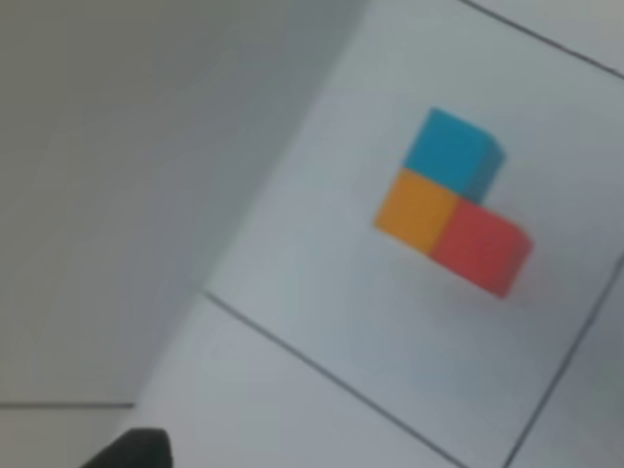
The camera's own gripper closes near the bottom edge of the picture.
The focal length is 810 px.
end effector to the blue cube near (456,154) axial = 345 mm.
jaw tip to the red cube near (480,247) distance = 330 mm.
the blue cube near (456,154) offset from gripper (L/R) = Right by 22 mm.
